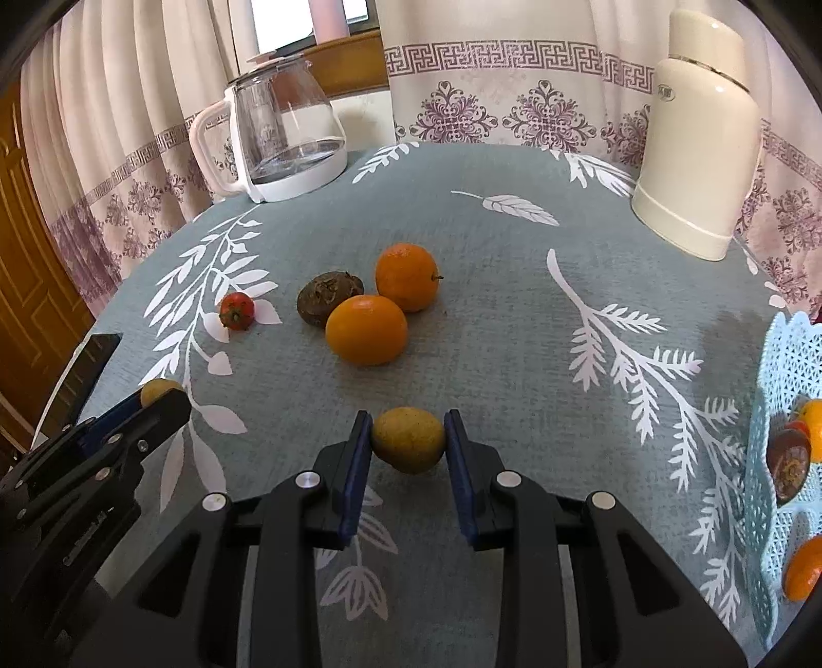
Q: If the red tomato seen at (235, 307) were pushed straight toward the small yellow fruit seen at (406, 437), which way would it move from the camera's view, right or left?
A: Right
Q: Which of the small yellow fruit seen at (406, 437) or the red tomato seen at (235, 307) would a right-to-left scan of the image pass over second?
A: The red tomato
